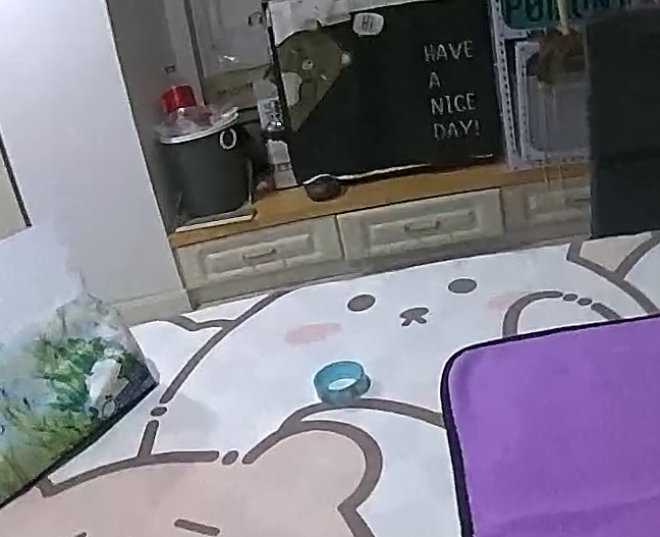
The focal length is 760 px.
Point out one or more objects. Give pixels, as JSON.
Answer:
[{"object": "small teal ring", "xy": [340, 383]}]

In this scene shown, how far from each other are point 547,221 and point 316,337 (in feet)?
5.629

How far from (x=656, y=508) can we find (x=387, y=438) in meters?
0.185

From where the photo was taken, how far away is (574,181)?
7.061 feet

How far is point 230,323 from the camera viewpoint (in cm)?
68.2

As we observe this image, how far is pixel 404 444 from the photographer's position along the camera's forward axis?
1.595 ft

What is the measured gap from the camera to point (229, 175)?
2287 millimetres

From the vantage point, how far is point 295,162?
7.492 ft

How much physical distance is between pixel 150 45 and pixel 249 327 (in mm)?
1827

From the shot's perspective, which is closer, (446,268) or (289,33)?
(446,268)

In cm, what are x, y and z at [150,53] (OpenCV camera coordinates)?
(-57.5, -66.8, 226.0)

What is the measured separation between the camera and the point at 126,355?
0.591 meters

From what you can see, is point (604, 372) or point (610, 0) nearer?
point (604, 372)

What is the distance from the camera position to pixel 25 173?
2.186 m

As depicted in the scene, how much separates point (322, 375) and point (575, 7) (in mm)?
1730

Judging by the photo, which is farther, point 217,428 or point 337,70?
point 337,70

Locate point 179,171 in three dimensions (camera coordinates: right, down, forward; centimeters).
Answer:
(-46.1, -29.8, 227.6)

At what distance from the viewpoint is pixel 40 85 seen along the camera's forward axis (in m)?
2.063
